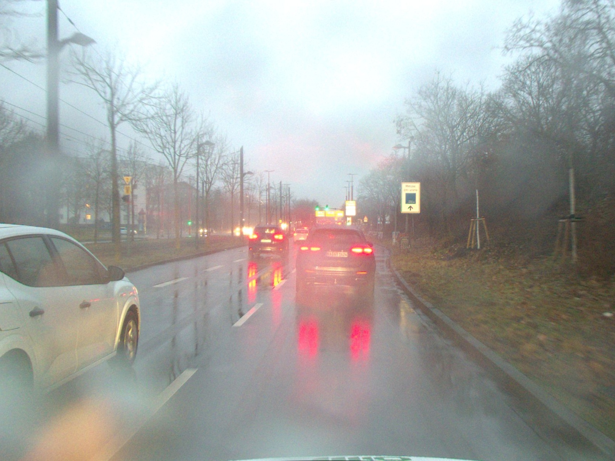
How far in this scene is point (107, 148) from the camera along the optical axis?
2787cm

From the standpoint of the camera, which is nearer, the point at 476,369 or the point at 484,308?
the point at 476,369

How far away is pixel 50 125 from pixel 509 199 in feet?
61.6

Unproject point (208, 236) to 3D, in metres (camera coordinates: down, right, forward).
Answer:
(0.40, -6.60, 41.64)

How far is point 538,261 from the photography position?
1598 cm

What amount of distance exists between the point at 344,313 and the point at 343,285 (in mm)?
585

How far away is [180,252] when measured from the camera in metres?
29.8

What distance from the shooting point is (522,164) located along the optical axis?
94.7ft

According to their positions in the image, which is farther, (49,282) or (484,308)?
(484,308)

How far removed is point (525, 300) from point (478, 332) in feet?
12.8

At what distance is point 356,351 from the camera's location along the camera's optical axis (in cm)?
1344

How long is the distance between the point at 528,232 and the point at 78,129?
19.1 metres

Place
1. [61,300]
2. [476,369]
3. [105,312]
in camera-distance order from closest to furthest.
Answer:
[61,300] < [105,312] < [476,369]

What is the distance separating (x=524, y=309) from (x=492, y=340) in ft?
10.4

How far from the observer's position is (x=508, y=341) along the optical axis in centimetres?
808

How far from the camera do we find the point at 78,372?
536cm

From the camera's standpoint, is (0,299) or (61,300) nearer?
(0,299)

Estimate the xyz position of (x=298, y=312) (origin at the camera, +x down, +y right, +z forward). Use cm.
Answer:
(172, -21, 1359)

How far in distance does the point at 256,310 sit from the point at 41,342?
24.4 ft

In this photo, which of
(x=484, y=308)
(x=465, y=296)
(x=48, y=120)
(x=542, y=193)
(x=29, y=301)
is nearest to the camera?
(x=29, y=301)

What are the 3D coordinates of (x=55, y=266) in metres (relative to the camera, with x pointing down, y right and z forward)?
(0.27, -2.01, 5.02)

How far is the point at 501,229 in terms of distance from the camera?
26358 mm

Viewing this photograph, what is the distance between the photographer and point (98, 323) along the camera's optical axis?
565cm
